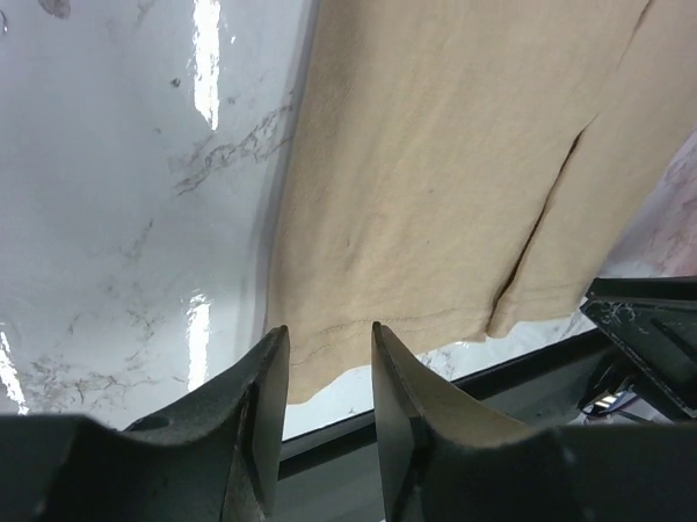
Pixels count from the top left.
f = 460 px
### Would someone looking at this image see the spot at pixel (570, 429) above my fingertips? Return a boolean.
false

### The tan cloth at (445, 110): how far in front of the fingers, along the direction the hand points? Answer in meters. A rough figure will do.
approx. 0.07 m

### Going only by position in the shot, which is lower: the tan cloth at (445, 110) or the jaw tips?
the jaw tips

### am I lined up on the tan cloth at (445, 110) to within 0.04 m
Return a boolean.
false

